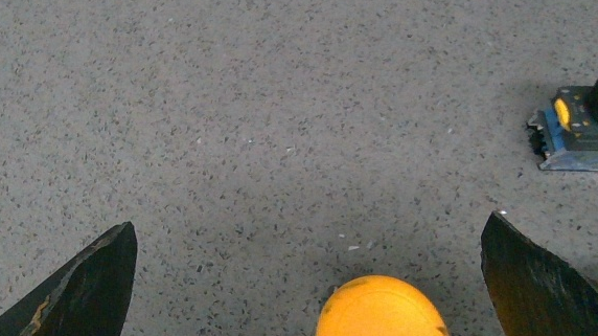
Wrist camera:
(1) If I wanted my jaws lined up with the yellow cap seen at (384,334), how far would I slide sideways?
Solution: 24 millimeters to the right.
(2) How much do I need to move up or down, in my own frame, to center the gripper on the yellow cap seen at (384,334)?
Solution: 38 millimeters down.
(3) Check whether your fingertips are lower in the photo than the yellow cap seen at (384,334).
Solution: No.
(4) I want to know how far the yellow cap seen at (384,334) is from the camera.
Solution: 116 millimeters.
